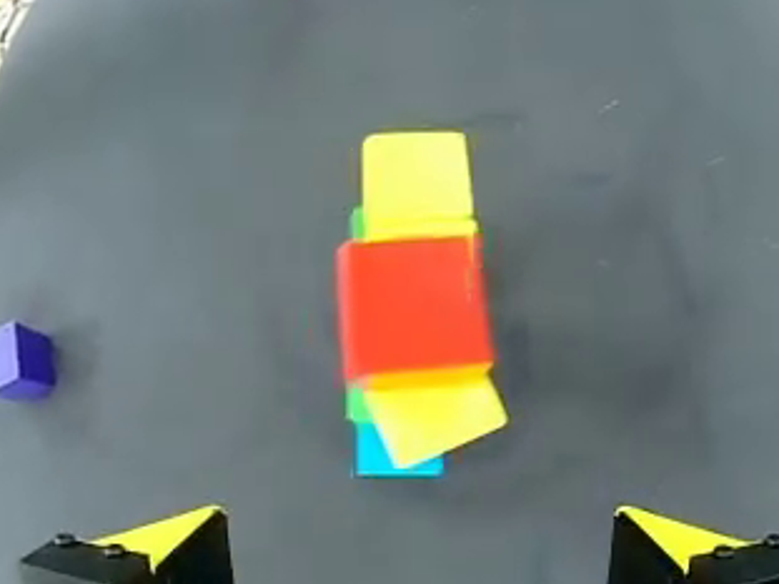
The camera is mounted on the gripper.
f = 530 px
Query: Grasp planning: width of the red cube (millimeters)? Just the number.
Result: 30
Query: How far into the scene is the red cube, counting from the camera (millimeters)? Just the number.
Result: 110
